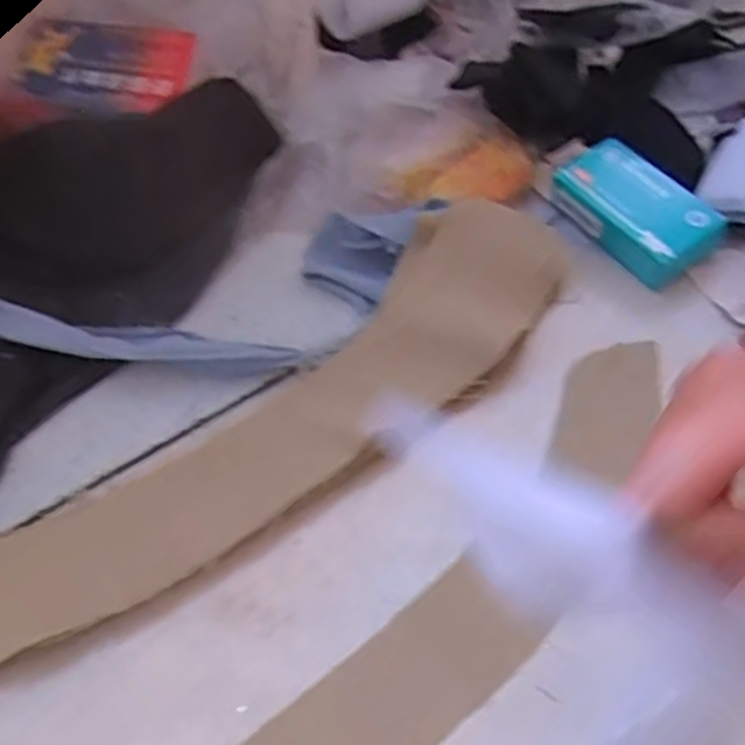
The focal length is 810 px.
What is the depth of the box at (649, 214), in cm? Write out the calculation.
Edges: (570, 158), (696, 263)
Physical size ~ 10.9 cm
Size in the image = sqrt((696 - 570)**2 + (263 - 158)**2) = 164 px
Depth = focal length * physical size / size in the image = 810 * 10.9 / 164 = 53.8 cm
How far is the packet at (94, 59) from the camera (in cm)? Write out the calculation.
Edges: (16, 59), (189, 75)
Physical size ~ 12.5 cm
Size in the image = sqrt((189 - 16)**2 + (75 - 59)**2) = 174 px
Depth = focal length * physical size / size in the image = 810 * 12.5 / 174 = 58.2 cm
